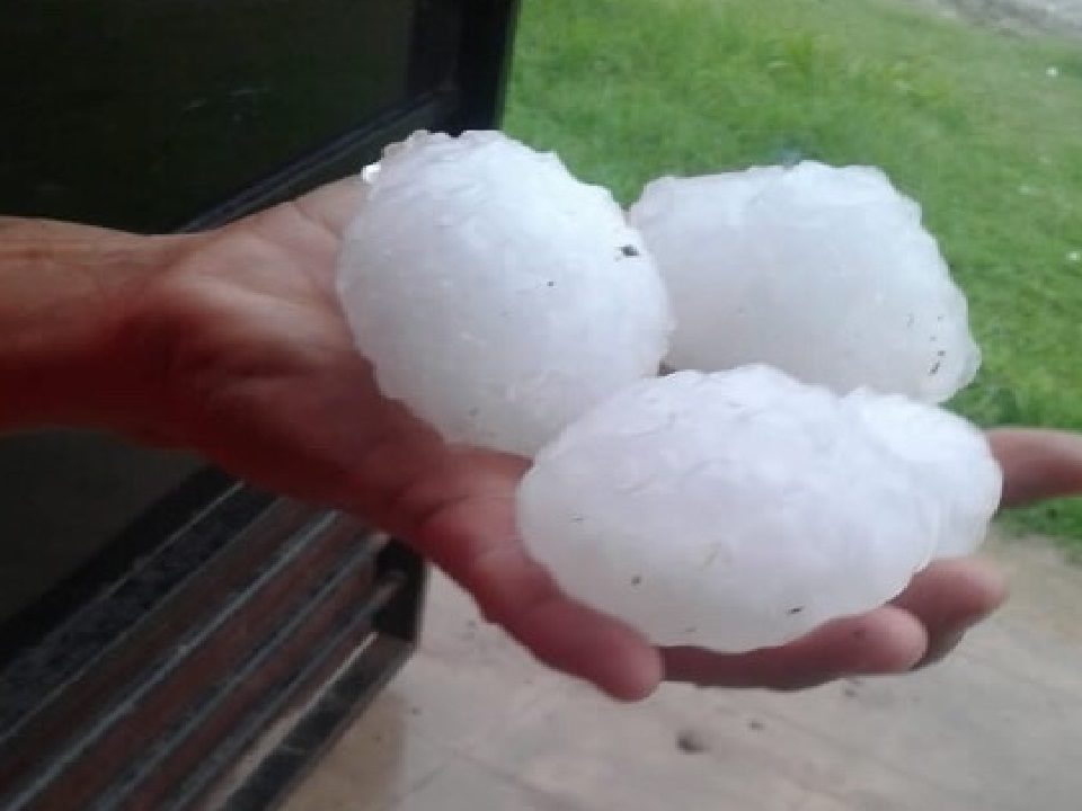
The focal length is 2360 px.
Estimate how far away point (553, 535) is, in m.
0.457
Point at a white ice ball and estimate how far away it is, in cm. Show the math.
Position in the image: (744, 505)
Edges: (517, 518), (998, 491)
Size in the image = √((998 - 517)² + (518 - 491)²) = 482 px
Actual size ≈ 9.3 cm
Distance from the camera = focal length · actual size / size in the image = 2360 · 9.3 / 482 = 45.5 cm
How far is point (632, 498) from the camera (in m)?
0.458
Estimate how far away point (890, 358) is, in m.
0.553
